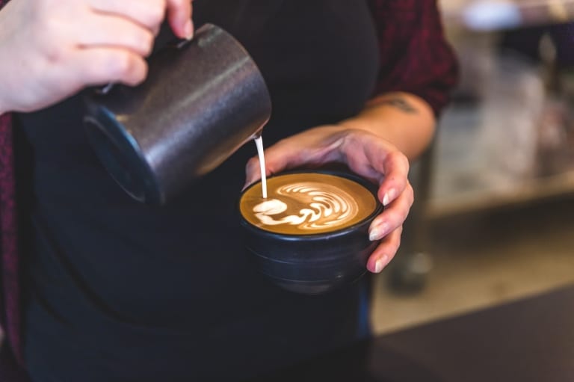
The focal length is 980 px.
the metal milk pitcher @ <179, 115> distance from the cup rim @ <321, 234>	12.5 centimetres.
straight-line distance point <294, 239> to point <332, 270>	3.7 centimetres.
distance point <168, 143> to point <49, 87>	7.9 centimetres.
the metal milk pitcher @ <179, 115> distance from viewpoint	61.5 centimetres.
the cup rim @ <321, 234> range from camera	65.6 centimetres.
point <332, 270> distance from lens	67.0 centimetres.
